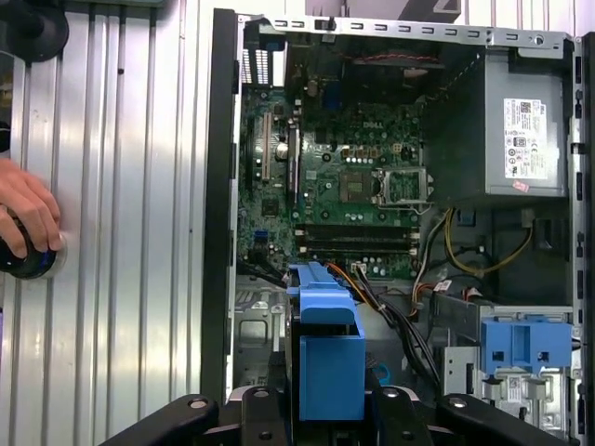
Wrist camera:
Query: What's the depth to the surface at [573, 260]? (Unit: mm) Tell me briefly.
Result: Somewhere near 339 millimetres.
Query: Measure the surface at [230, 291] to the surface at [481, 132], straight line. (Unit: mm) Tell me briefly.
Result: Approximately 282 millimetres.
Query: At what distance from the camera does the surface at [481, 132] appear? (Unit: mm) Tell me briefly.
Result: Looks like 356 millimetres.
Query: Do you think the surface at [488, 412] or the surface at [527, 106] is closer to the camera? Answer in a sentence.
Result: The surface at [488, 412] is in front.
